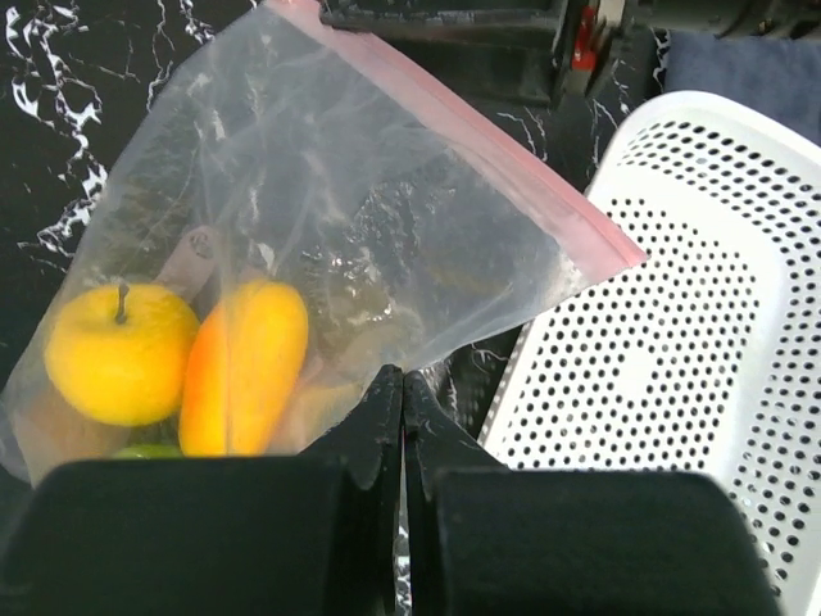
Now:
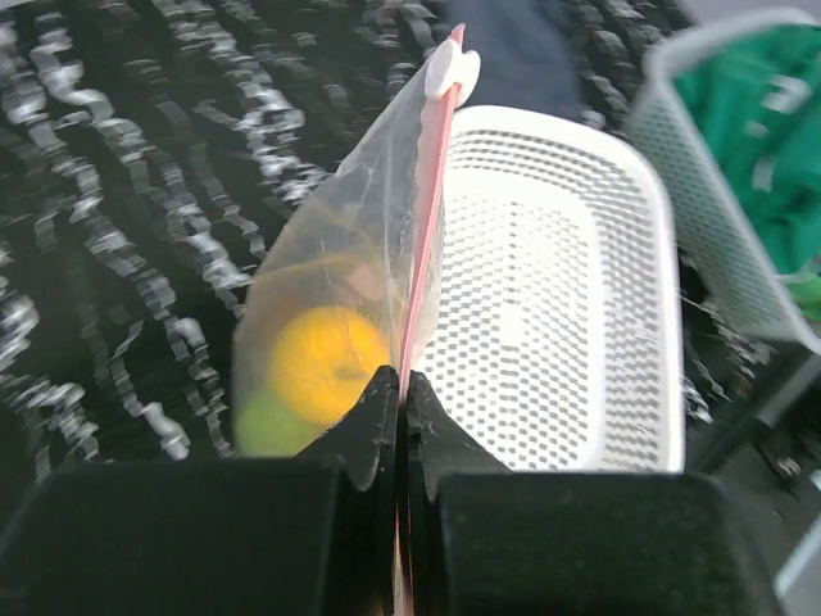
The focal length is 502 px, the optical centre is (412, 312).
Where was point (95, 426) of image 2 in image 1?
hidden
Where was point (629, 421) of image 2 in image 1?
hidden
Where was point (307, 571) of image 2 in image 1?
on the gripper
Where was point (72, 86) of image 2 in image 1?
out of view
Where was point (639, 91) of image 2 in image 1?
out of view
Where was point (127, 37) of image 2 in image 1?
out of view
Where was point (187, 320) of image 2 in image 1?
[264, 251]
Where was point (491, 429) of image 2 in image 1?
hidden
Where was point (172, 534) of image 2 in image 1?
on the gripper
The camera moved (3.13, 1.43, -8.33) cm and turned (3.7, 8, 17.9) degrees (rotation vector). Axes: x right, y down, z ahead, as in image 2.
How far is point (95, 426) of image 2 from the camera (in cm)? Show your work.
Same point in image 1: hidden, so can't triangulate
Depth ≈ 38.5 cm
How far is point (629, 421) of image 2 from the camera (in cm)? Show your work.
Same point in image 1: hidden, so can't triangulate
Depth ≈ 45.9 cm
